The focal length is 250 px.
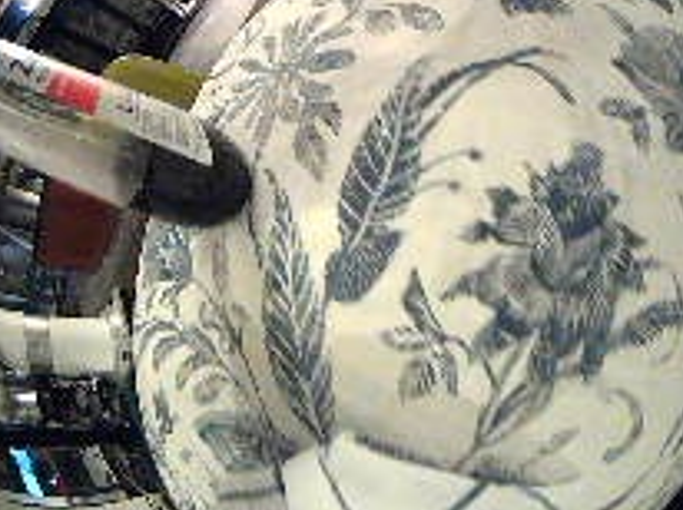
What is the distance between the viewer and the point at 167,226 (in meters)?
0.167

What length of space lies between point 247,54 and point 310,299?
18.9 centimetres

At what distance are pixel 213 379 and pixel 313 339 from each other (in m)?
0.078

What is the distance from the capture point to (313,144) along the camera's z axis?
114mm

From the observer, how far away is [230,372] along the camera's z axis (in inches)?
4.94

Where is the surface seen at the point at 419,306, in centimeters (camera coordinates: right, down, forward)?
(2.8, 1.9, 8.9)

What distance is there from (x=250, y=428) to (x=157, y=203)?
124 millimetres

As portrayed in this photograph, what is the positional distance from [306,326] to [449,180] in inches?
3.27

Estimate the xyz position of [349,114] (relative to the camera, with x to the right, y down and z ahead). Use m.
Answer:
(0.005, -0.066, 0.106)

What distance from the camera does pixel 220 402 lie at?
127 mm

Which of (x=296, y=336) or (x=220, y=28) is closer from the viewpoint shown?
(x=296, y=336)

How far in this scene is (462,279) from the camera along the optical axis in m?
0.083

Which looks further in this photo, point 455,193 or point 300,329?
point 300,329

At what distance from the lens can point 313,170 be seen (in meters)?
0.113

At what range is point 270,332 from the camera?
0.380 ft

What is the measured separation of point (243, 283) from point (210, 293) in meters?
0.030

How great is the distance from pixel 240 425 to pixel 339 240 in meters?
0.118

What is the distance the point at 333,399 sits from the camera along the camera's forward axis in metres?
0.099

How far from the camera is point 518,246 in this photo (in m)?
0.076

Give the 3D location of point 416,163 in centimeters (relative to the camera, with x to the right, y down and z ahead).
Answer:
(3.0, -3.5, 9.2)

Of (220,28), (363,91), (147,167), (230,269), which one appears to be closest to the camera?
(147,167)

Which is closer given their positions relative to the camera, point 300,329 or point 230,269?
point 300,329

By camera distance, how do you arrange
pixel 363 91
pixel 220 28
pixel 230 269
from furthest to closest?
pixel 220 28
pixel 230 269
pixel 363 91
